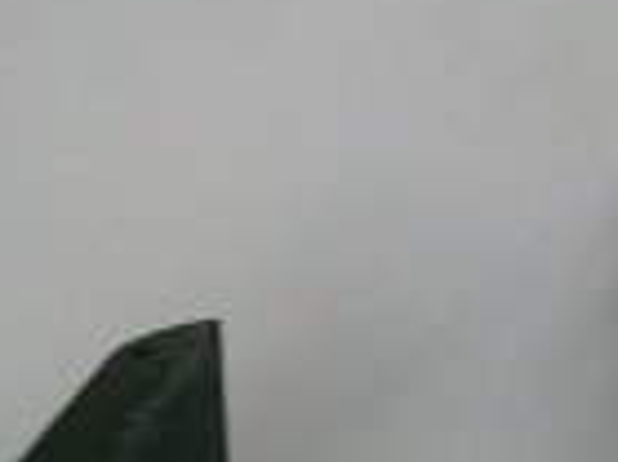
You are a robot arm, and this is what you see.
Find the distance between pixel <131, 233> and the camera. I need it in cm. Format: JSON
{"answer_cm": 17.9}
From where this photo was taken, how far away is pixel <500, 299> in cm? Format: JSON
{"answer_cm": 17.1}
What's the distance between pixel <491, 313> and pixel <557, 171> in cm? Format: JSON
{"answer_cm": 3.8}
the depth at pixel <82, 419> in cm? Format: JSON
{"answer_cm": 8.1}
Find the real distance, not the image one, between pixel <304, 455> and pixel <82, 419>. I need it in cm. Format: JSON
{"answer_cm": 7.7}
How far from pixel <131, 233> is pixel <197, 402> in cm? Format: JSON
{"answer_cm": 9.1}
